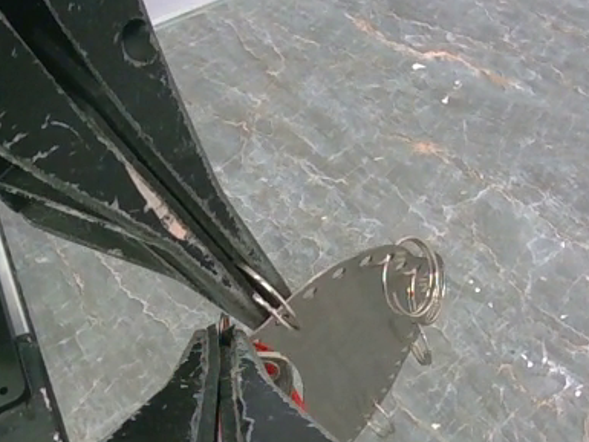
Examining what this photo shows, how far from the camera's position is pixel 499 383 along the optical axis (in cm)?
42.1

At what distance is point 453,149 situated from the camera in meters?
0.541

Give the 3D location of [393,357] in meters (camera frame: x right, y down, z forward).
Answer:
(0.030, 0.042, 0.203)

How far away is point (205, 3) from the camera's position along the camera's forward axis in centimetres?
67.9

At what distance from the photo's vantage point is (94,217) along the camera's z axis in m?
0.158

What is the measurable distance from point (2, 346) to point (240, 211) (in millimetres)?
202

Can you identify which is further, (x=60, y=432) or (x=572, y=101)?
(x=572, y=101)

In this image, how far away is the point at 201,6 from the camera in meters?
0.675

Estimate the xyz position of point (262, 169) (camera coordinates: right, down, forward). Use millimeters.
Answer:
(-27, -41, 540)

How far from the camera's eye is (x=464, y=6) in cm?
64.7

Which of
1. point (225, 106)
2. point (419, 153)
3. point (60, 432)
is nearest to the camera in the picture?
point (60, 432)

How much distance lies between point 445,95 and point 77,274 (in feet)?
1.104

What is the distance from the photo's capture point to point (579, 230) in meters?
0.488

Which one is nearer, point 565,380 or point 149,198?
point 149,198

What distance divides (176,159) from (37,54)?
3.5 centimetres

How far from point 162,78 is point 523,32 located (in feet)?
1.803

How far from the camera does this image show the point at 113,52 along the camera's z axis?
0.421 ft

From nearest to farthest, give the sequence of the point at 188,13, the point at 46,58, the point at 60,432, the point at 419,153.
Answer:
the point at 46,58 < the point at 60,432 < the point at 419,153 < the point at 188,13

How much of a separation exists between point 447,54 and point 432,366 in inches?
11.84

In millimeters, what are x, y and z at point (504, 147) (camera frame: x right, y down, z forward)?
(161, -56, 538)

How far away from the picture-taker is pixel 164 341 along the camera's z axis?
17.65 inches

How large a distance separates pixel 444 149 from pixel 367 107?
76 millimetres

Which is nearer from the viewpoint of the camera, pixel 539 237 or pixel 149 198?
pixel 149 198
